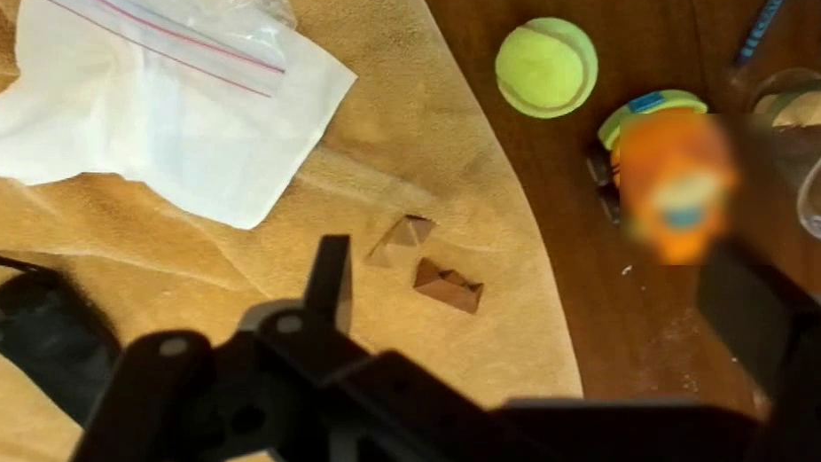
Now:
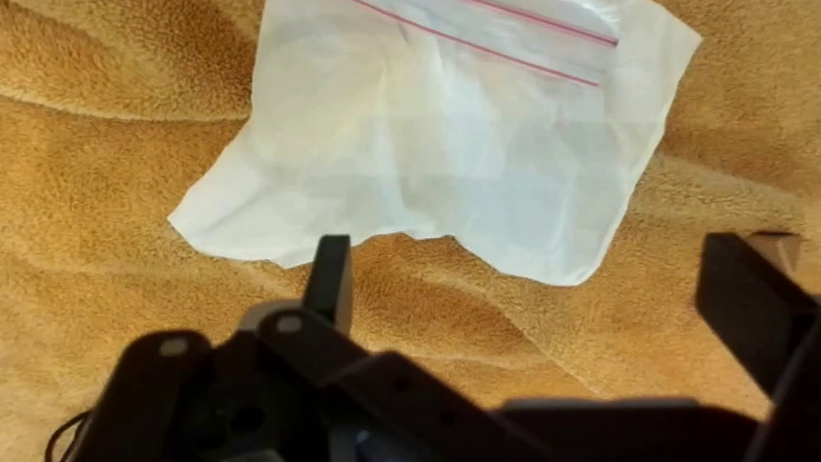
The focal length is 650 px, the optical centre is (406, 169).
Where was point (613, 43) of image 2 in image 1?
[282, 71]
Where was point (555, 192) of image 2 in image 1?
[233, 164]
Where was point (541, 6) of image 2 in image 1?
[222, 40]
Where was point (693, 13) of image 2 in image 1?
[352, 59]
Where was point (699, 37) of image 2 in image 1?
[355, 75]
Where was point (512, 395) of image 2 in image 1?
[229, 309]
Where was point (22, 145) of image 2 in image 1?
out of view
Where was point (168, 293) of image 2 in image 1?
out of view
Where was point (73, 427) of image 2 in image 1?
out of view
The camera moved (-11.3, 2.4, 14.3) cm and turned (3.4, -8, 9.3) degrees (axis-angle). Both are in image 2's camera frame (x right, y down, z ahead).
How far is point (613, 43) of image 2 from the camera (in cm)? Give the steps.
Same point in image 1: (282, 71)
Lens distortion: small
Without the rotation = (282, 71) rotated by (-3.4, 8, -9.3) degrees = (364, 125)
Shift in x = 364 - 613 = -249 px
Pixels from centre = 364 - 406 = -42 px
Depth = (focal length * move right - pixels from centre * move ahead) / shift = (650 * (-11.3) - (-42) * 14.3) / (-249) = (-7345 - (-600.6)) / (-249) = -6744.4 / (-249) = 27.1 cm
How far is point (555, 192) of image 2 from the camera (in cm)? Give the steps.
Same point in image 1: (233, 164)
Lens distortion: small
Without the rotation = (233, 164) rotated by (-3.4, 8, -9.3) degrees = (331, 222)
Shift in x = 331 - 555 = -224 px
Pixels from centre = 331 - 406 = -75 px
Depth = (focal length * move right - pixels from centre * move ahead) / shift = (650 * (-11.3) - (-75) * 14.3) / (-224) = (-7345 - (-1072.5)) / (-224) = -6272.5 / (-224) = 28.0 cm
